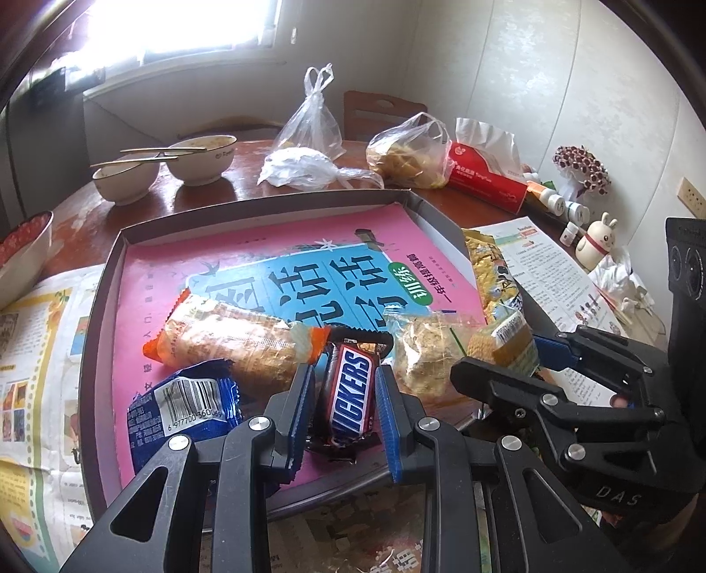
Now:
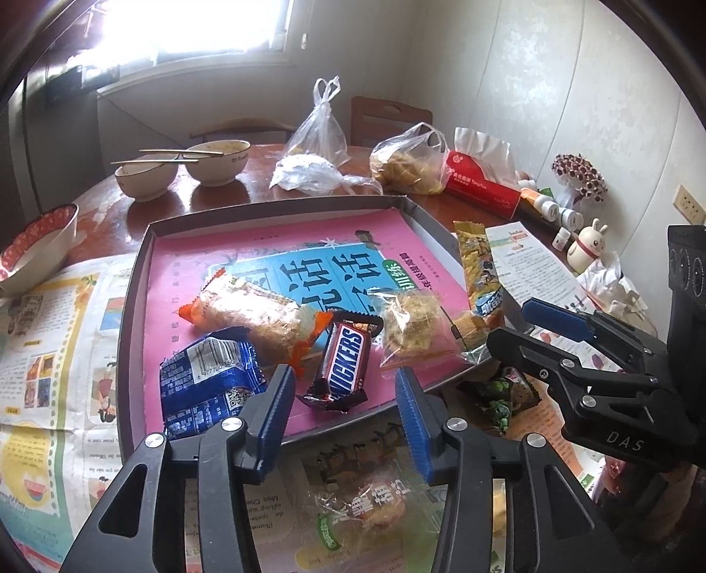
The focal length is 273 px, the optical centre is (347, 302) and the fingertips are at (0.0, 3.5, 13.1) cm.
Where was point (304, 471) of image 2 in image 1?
[309, 528]
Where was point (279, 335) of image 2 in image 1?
[273, 368]
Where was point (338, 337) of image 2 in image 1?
[340, 363]
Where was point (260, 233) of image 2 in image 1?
[246, 236]
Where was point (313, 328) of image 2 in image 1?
[310, 351]
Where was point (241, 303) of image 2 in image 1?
[217, 331]
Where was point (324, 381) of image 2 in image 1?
[325, 421]
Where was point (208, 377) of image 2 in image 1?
[179, 429]
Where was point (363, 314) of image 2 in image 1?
[369, 332]
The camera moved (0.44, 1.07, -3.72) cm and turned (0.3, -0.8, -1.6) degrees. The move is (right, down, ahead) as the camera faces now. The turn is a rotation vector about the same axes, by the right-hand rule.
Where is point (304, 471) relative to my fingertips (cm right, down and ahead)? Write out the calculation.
Same point in image 1: (309, 528)
Lens distortion: too large to triangulate
Estimated depth ≈ 13.4 cm
Right of the camera ≈ -2.5 cm
Down from the camera ≈ 9.7 cm
From the fingertips = (right, down, depth) − fingertips = (-2.5, 9.7, 13.4) − (0.0, 3.5, 13.1) = (-2.5, 6.2, 0.3) cm
Between the fingers? no
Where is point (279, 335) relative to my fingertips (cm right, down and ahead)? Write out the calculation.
Same point in image 1: (273, 368)
Lens distortion: small
Without the rotation = (273, 368) rotated by (-0.3, 0.8, 1.6) degrees = (275, 367)
Shift in y = 367 − 335 = 32 px
Pixels from centre = 367 − 302 = 65 px
Depth = (focal length × move down − pixels from centre × move ahead) / shift = (273 × 1.07 − 65 × (-3.72)) / 32 = (292.11 − (-241.8)) / 32 = 533.91 / 32 = 16.7 cm
Right of the camera ≈ -4.3 cm
Down from the camera ≈ 2.1 cm
From the fingertips = (right, down, depth) − fingertips = (-4.3, 2.1, 16.7) − (0.0, 3.5, 13.1) = (-4.3, -1.4, 3.6) cm
Between the fingers? no
